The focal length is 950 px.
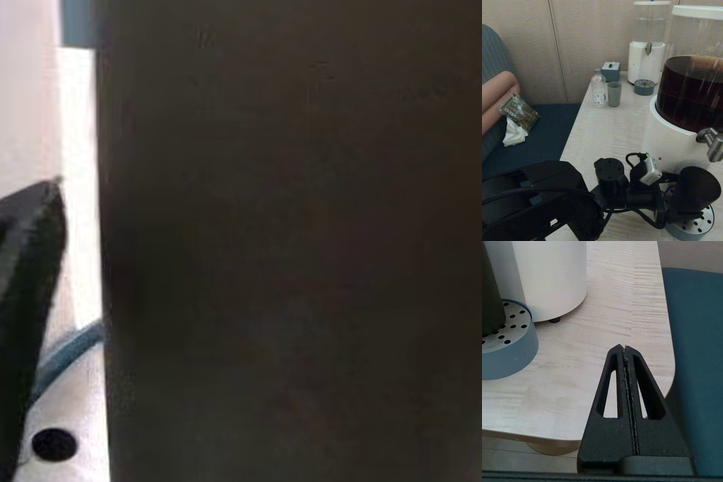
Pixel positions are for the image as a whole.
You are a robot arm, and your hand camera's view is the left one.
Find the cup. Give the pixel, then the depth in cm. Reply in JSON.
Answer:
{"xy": [420, 228], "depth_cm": 8.4}

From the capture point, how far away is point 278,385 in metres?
0.100

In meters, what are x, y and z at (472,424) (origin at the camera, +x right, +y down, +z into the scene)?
(0.026, 0.020, 0.102)

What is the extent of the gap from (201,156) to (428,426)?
0.039 meters

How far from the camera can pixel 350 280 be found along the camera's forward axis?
0.292 feet

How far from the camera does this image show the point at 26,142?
0.158 meters

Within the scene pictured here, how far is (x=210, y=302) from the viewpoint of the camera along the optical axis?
9.8 cm

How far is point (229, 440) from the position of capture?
0.109 metres

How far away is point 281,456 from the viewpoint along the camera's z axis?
10.7 centimetres

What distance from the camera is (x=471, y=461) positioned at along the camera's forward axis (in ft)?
0.349

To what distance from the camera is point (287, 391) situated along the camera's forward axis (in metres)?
0.100

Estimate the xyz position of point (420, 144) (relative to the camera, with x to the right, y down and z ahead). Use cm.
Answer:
(1.5, -0.8, 7.9)
